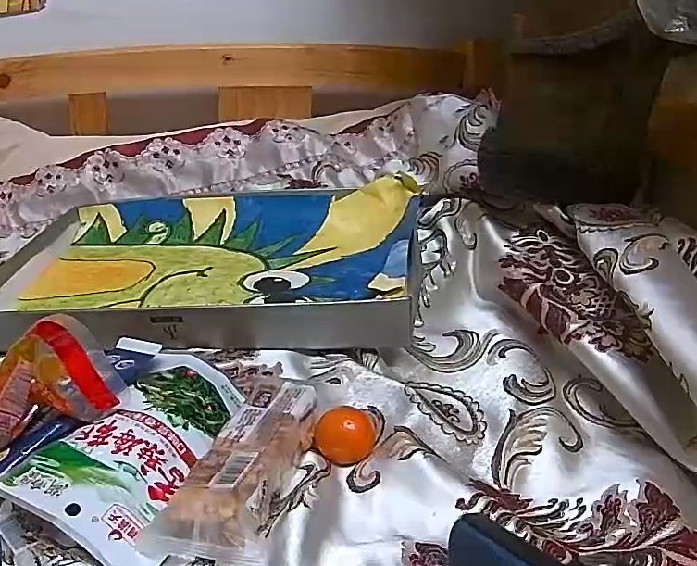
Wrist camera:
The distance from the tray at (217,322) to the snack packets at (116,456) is 15.2 cm.
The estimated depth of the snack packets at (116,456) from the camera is 32.9 cm.
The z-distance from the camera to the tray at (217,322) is 46.6 cm.
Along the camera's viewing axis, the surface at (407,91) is 90.6 cm out.
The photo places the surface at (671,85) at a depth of 57.5 cm.
